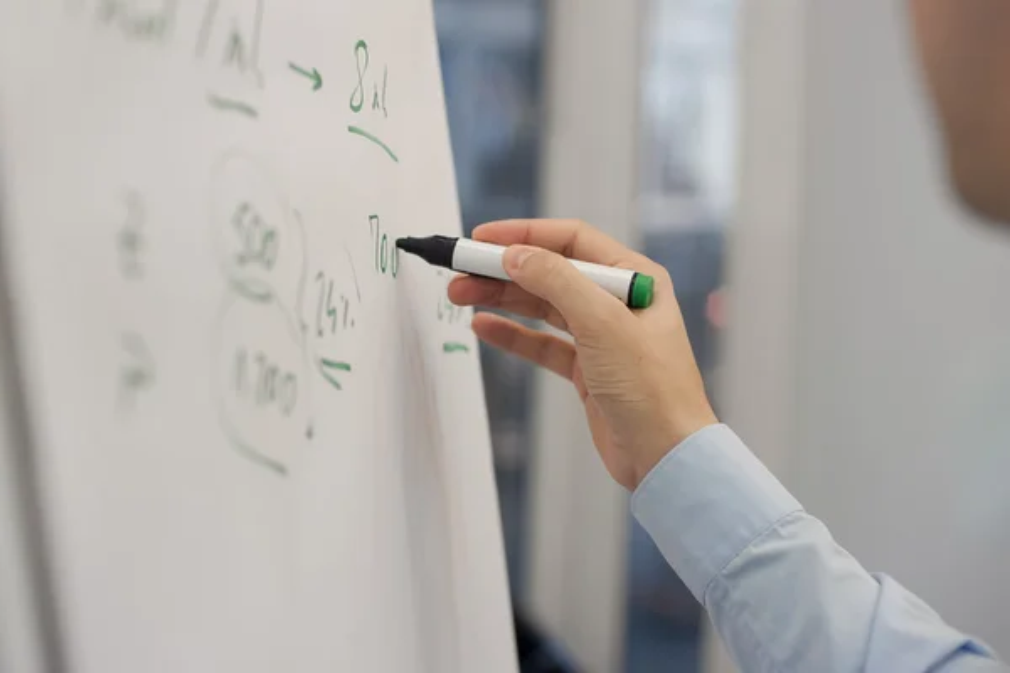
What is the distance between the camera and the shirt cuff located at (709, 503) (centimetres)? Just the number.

53.0

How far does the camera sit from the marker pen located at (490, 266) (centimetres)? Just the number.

52.8

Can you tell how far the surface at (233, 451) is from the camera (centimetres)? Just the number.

42.4

